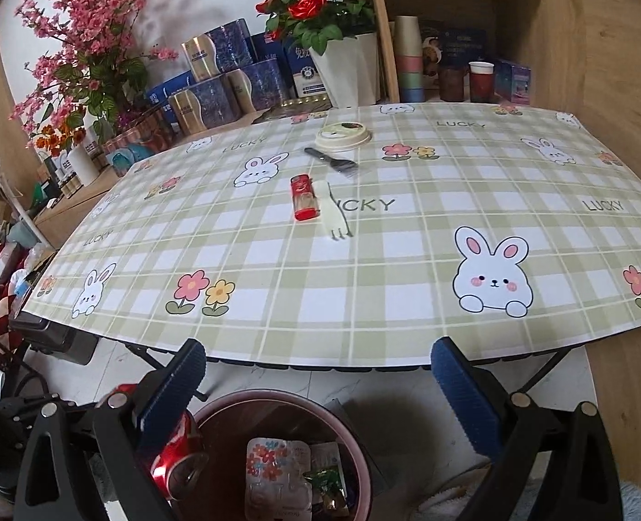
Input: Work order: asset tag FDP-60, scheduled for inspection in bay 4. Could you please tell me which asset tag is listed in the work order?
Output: The asset tag listed is FDP-60.
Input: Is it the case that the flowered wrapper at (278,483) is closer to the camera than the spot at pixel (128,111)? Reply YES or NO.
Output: YES.
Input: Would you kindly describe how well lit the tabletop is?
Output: The tabletop is brightly and fairly evenly lit.
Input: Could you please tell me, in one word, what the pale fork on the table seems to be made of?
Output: Plastic
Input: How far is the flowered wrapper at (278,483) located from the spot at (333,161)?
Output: 479 millimeters.
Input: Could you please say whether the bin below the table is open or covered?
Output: The bin is open, with some rubbish visible inside.
